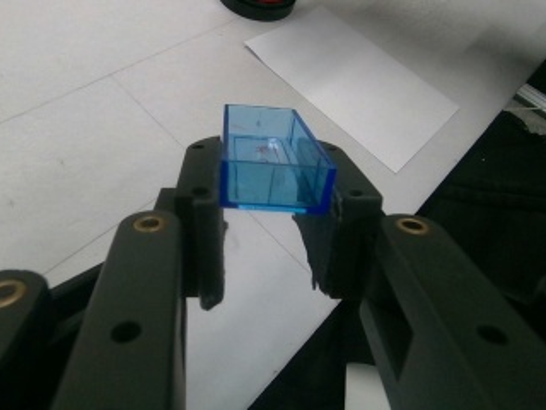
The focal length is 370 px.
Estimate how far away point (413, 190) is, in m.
0.245
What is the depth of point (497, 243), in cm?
24.5
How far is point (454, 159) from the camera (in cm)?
26.8
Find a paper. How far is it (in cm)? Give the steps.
Pixel: (372, 96)
Edge pixels: (288, 23), (428, 141)
Size in the image = √((428 - 288)² + (141 - 23)²) = 183 px
Real size ≈ 14.7 cm
Depth = focal length · real size / size in the image = 370 · 14.7 / 183 = 29.7 cm
